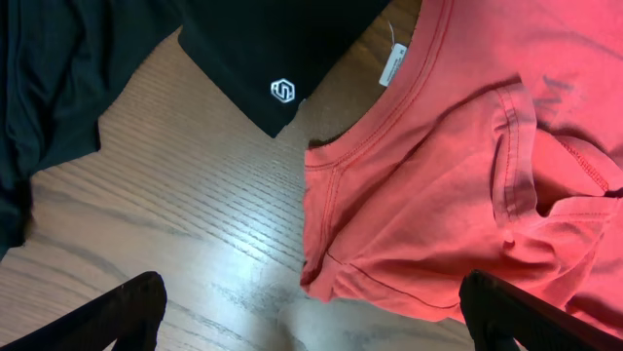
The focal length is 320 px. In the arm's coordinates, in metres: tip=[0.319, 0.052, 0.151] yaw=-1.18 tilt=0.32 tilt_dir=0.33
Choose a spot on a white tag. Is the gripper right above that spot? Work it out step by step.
White tag: at (399, 50)
Spot straight below the gripper: (308, 190)
Error right in the picture ≈ 0.069 m
Error up in the picture ≈ 0.109 m
Picture right, in the arm's axes = (cos(yaw), sin(yaw)) = (cos(-1.18), sin(-1.18)) = (0.381, -0.925)
Picture up, in the arm's axes = (-sin(yaw), cos(yaw)) = (0.925, 0.381)
Move = error right × picture right + error up × picture up = 0.069 × (0.381, -0.925) + 0.109 × (0.925, 0.381) = (0.127, -0.022) m
Target = tip + move = (0.319, 0.052) + (0.127, -0.022) = (0.446, 0.030) m
Distance to move = √(0.127² + (-0.022)²) = 0.129 m
Lined up (within 0.02 m)? 0.129 ≥ 0.02, so no
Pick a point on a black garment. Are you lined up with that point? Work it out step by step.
Black garment: at (258, 42)
Spot straight below the gripper: (308, 190)
Error right in the picture ≈ -0.037 m
Error up in the picture ≈ 0.110 m
Picture right, in the arm's axes = (cos(yaw), sin(yaw)) = (cos(-1.18), sin(-1.18)) = (0.381, -0.925)
Picture up, in the arm's axes = (-sin(yaw), cos(yaw)) = (0.925, 0.381)
Move = error right × picture right + error up × picture up = -0.037 × (0.381, -0.925) + 0.110 × (0.925, 0.381) = (0.088, 0.076) m
Target = tip + move = (0.319, 0.052) + (0.088, 0.076) = (0.407, 0.128) m
Distance to move = √(0.088² + 0.076²) = 0.116 m
Lined up (within 0.02 m)? 0.116 ≥ 0.02, so no
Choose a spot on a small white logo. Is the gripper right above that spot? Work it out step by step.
Small white logo: at (282, 88)
Spot straight below the gripper: (308, 190)
Error right in the picture ≈ -0.020 m
Error up in the picture ≈ 0.078 m
Picture right, in the arm's axes = (cos(yaw), sin(yaw)) = (cos(-1.18), sin(-1.18)) = (0.381, -0.925)
Picture up, in the arm's axes = (-sin(yaw), cos(yaw)) = (0.925, 0.381)
Move = error right × picture right + error up × picture up = -0.020 × (0.381, -0.925) + 0.078 × (0.925, 0.381) = (0.065, 0.048) m
Target = tip + move = (0.319, 0.052) + (0.065, 0.048) = (0.384, 0.100) m
Distance to move = √(0.065² + 0.048²) = 0.081 m
Lined up (within 0.02 m)? 0.081 ≥ 0.02, so no
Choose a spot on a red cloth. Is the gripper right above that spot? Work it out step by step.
Red cloth: at (468, 181)
Spot straight below the gripper: (308, 190)
Error right in the picture ≈ 0.126 m
Error up in the picture ≈ 0.009 m
Picture right, in the arm's axes = (cos(yaw), sin(yaw)) = (cos(-1.18), sin(-1.18)) = (0.381, -0.925)
Picture up, in the arm's axes = (-sin(yaw), cos(yaw)) = (0.925, 0.381)
Move = error right × picture right + error up × picture up = 0.126 × (0.381, -0.925) + 0.009 × (0.925, 0.381) = (0.056, -0.113) m
Target = tip + move = (0.319, 0.052) + (0.056, -0.113) = (0.375, -0.061) m
Distance to move = √(0.056² + (-0.113)²) = 0.126 m
Lined up (within 0.02 m)? 0.126 ≥ 0.02, so no
